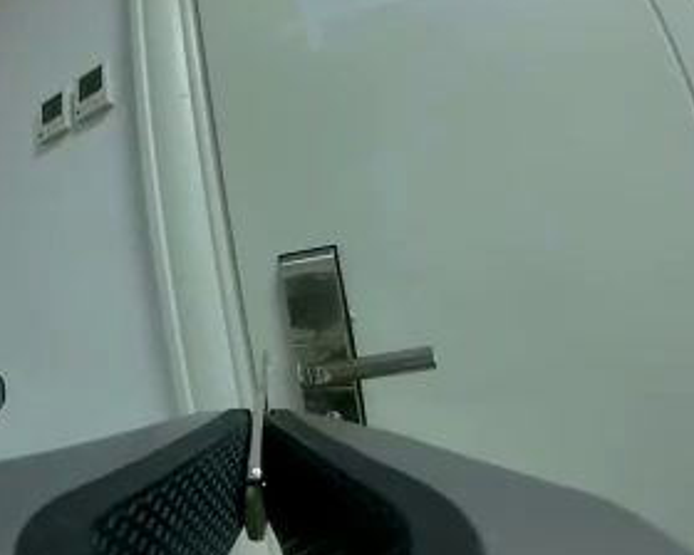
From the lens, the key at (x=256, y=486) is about 102 mm away.
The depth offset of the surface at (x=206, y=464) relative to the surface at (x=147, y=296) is -384 mm.
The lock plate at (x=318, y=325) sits 406 mm from the camera.
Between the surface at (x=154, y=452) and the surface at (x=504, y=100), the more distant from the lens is the surface at (x=504, y=100).
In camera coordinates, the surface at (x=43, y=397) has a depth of 541 mm.
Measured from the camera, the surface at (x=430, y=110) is 379 mm away.
